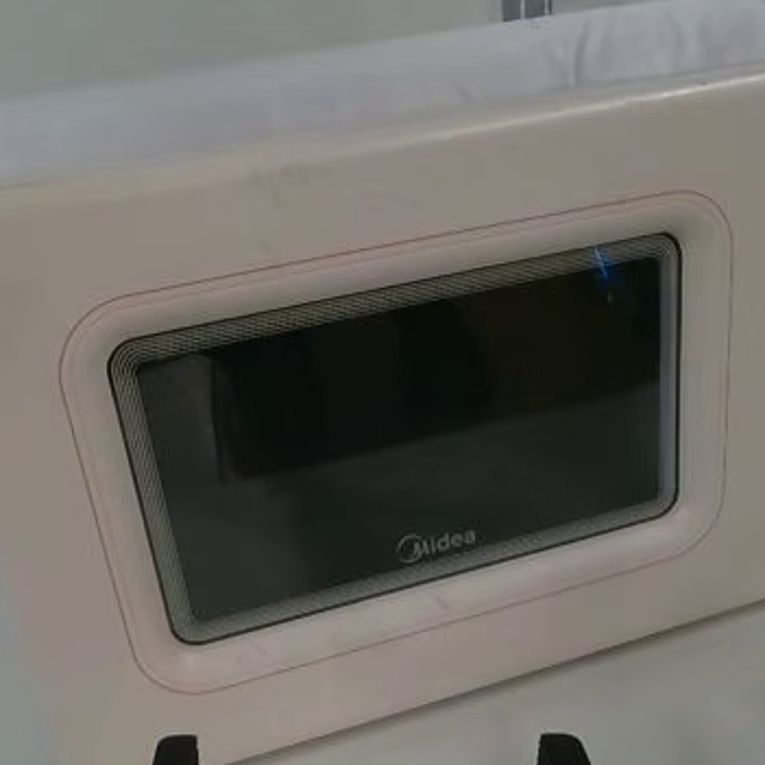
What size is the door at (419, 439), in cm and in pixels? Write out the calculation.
Real size ~ 22.3 cm
Edge pixels: (140, 496), (676, 387)
Size in the image = sqrt((676 - 140)**2 + (496 - 387)**2) = 547 px
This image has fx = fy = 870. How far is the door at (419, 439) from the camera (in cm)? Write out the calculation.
Distance = focal length * real size / size in the image = 870 * 22.3 / 547 = 35.5 cm
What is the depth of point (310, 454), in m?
0.325
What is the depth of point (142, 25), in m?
0.790
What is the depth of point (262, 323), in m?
0.299
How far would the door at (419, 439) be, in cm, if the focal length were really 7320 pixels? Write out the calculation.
Distance = focal length * real size / size in the image = 7320 * 22.3 / 547 = 298.4 cm
